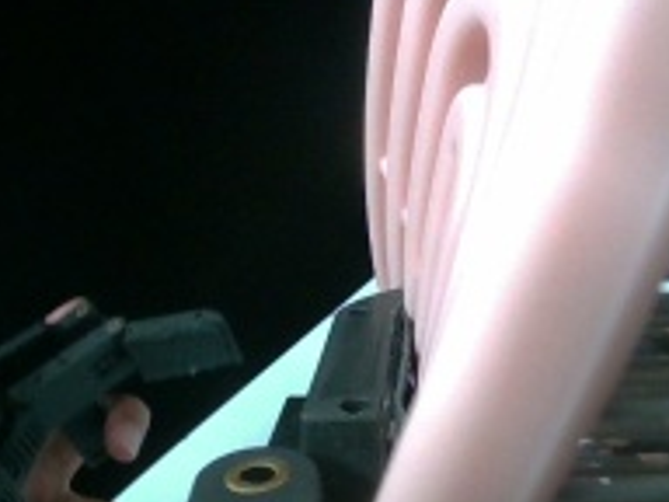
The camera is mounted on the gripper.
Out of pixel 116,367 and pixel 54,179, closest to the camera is pixel 116,367.
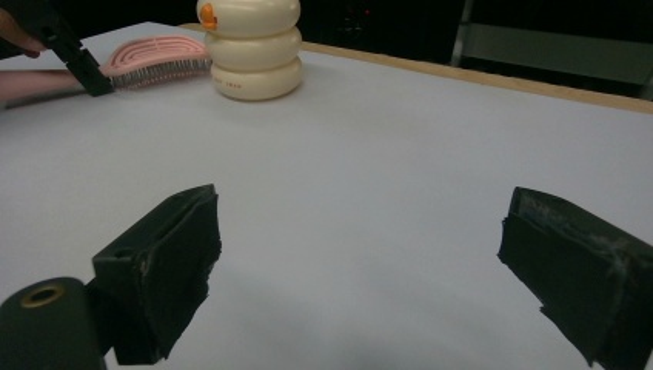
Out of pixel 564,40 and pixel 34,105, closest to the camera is pixel 34,105.
